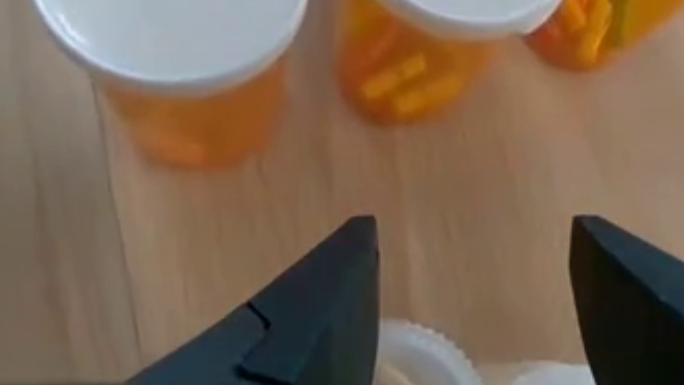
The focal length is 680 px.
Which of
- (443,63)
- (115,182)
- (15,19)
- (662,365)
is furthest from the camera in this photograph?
(15,19)

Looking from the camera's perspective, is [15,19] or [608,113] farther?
[15,19]

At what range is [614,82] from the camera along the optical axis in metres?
0.19

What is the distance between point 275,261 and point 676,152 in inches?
4.56

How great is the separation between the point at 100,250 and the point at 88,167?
0.123 ft

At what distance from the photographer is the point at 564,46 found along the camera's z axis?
0.583 feet

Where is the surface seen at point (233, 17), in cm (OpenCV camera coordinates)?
(-1.7, -2.8, 10.9)

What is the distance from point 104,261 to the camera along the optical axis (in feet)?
0.99

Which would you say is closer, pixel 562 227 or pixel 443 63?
pixel 443 63

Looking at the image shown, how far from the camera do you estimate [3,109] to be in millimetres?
312

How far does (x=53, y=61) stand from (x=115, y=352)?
133 mm

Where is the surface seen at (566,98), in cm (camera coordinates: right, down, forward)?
(6.4, -2.6, 18.3)

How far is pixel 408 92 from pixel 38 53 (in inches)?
8.91

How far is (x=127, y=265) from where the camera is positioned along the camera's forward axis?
0.16m

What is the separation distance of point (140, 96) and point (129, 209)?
57 mm

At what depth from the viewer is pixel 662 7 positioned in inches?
5.87

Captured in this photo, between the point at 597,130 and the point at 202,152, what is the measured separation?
10.6cm

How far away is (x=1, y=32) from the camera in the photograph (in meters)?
0.32

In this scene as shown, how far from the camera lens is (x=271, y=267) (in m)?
0.17

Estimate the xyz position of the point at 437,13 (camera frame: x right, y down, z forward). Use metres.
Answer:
(0.017, -0.031, 0.114)

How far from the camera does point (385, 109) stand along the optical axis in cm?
16.9

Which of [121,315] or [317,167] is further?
[121,315]

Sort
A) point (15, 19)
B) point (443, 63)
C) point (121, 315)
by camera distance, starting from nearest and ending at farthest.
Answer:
point (443, 63) < point (121, 315) < point (15, 19)
